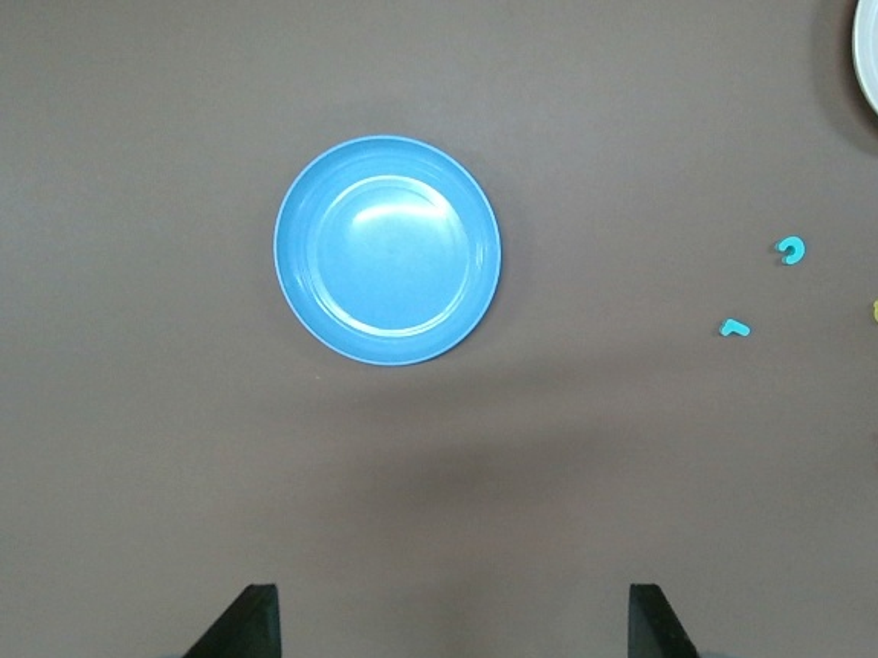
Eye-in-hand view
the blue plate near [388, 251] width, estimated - 7.7in
